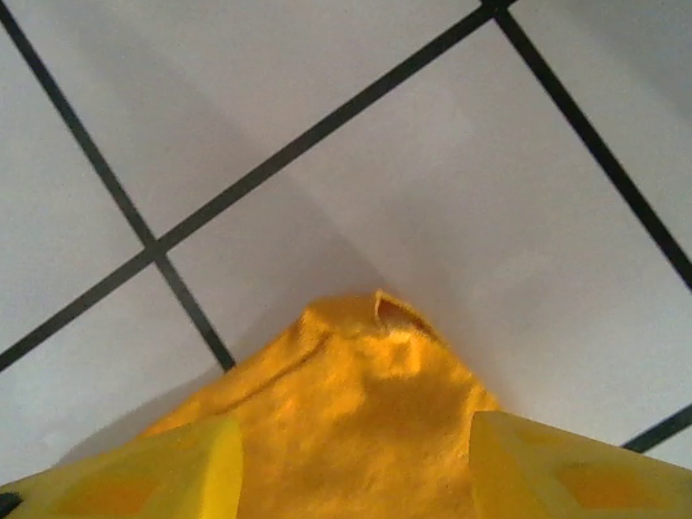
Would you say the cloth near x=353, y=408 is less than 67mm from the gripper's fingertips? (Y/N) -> Y.
